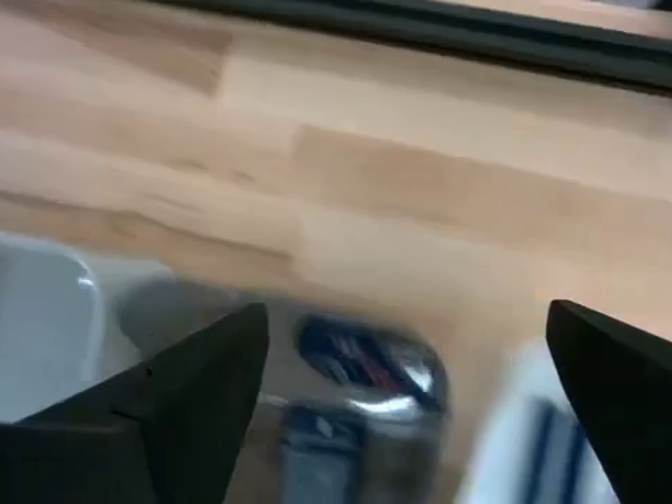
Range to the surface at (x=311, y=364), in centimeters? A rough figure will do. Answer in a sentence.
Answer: The distance from the camera to the surface at (x=311, y=364) is 26 centimeters.
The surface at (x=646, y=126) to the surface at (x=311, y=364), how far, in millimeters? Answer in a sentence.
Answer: The distance from the surface at (x=646, y=126) to the surface at (x=311, y=364) is 223 millimeters.
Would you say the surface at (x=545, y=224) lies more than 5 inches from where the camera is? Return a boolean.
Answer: True
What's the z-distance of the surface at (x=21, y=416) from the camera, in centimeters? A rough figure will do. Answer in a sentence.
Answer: From the lens, the surface at (x=21, y=416) is about 29 centimeters away.
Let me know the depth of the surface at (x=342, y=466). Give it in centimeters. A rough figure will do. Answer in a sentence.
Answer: From the viewpoint of this photo, the surface at (x=342, y=466) is 25 centimeters away.
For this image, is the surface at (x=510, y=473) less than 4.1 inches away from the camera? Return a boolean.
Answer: False
